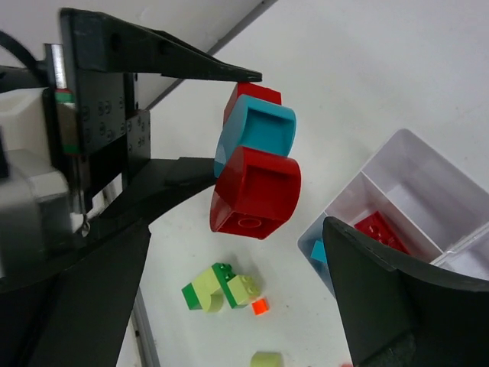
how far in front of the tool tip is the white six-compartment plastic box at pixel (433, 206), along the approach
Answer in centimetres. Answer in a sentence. For the fingertips to be even with the white six-compartment plastic box at pixel (433, 206), the arm must advance 11.0 centimetres.
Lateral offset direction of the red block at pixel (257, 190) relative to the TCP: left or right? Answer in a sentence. Horizontally, the red block at pixel (257, 190) is offset from the gripper to the right.
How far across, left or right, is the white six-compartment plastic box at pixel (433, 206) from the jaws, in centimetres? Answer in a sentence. Lining my fingers up with the white six-compartment plastic box at pixel (433, 206) takes a sideways move of 21.0 centimetres right.
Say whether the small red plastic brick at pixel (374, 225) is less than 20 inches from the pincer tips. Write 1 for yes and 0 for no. 1
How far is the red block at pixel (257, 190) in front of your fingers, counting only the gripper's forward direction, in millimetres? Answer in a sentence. The fingertips would draw even with the red block at pixel (257, 190) after a forward move of 14 millimetres.
